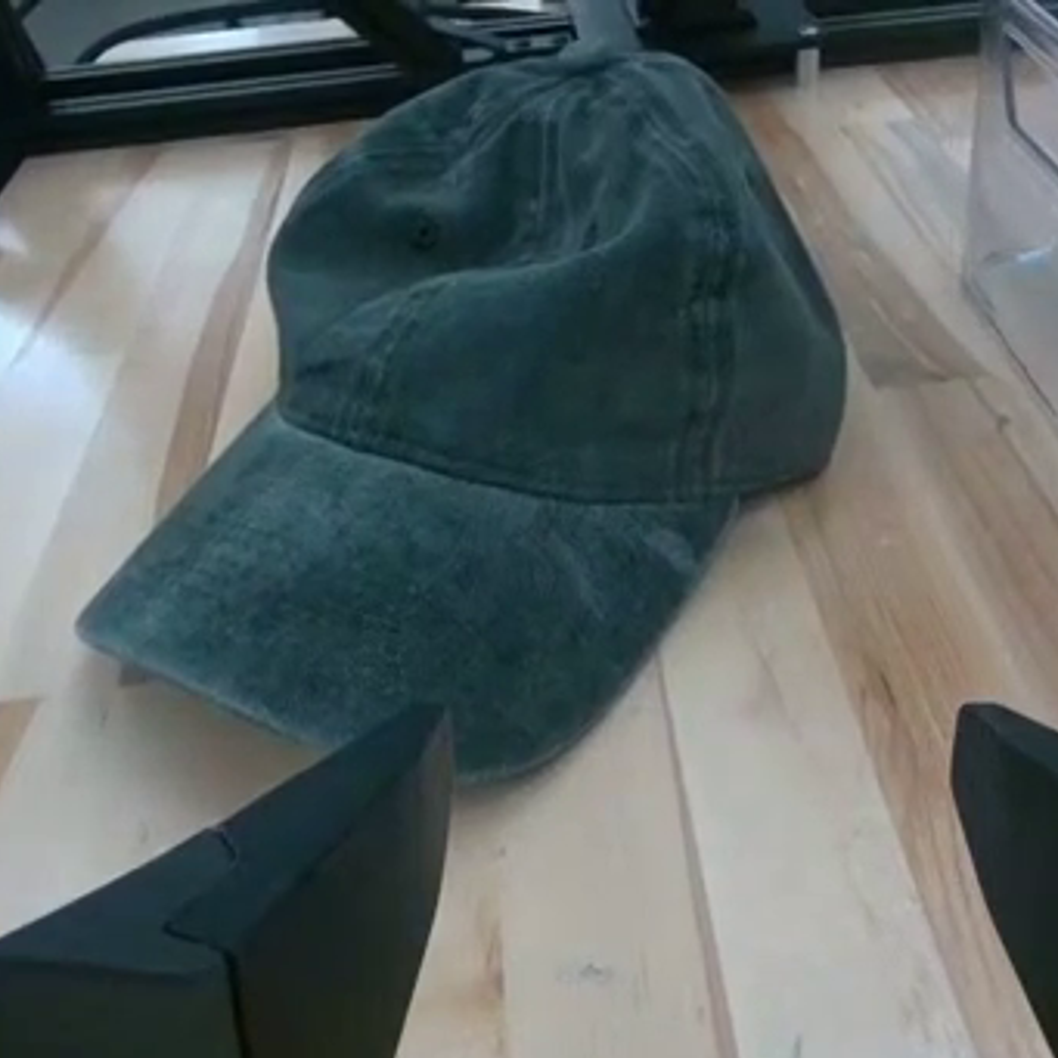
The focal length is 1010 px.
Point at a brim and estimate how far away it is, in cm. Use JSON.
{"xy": [345, 587], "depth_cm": 23.0}
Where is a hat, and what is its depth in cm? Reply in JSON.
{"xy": [566, 352], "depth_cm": 25.1}
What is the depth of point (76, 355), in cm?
38.4
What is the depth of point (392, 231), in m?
0.292
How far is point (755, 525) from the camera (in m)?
0.294
